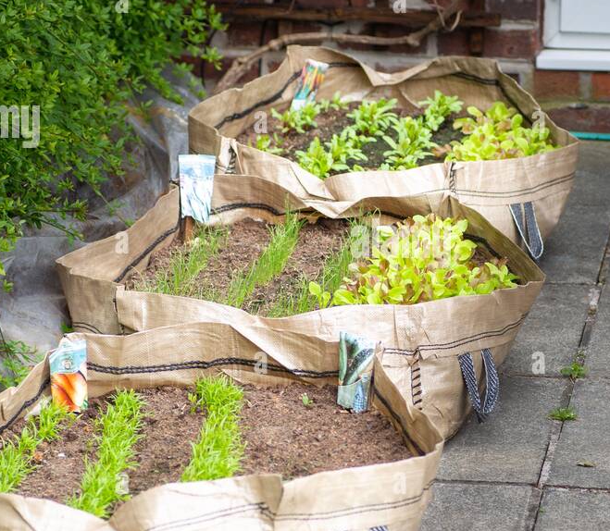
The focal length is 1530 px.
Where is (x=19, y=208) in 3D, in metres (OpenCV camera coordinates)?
(-0.70, -0.14, 3.82)

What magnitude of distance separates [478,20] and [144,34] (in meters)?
1.59

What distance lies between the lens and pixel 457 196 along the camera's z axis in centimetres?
427

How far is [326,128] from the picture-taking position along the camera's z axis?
502cm

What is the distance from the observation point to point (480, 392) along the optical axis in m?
3.62

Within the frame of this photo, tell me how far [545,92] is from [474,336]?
8.32 ft

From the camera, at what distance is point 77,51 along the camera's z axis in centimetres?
393

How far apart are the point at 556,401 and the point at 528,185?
2.60ft

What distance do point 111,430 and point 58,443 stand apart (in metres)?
0.11

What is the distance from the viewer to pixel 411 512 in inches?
109

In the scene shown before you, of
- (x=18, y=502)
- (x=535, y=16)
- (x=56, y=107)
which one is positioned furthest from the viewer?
(x=535, y=16)

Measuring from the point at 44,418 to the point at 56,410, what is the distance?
0.18 feet

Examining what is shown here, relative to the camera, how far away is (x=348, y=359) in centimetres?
324

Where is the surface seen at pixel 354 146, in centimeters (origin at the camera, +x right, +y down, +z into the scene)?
(15, -37, 483)

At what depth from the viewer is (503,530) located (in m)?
3.23

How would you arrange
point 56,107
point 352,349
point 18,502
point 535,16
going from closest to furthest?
point 18,502, point 352,349, point 56,107, point 535,16

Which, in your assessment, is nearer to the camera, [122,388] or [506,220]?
[122,388]

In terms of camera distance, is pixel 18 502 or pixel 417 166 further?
pixel 417 166

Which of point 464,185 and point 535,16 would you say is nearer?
point 464,185

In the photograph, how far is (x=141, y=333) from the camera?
3379 mm

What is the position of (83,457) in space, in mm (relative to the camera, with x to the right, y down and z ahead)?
(-444, 386, 3111)

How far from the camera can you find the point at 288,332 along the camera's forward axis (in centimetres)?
336

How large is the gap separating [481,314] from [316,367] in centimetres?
44
